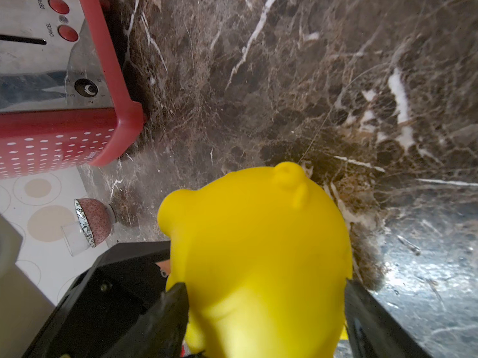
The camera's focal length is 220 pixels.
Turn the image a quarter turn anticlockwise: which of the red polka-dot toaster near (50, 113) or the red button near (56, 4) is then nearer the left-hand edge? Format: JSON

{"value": "the red button"}

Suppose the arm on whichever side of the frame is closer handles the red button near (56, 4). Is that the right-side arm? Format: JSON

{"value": "no"}

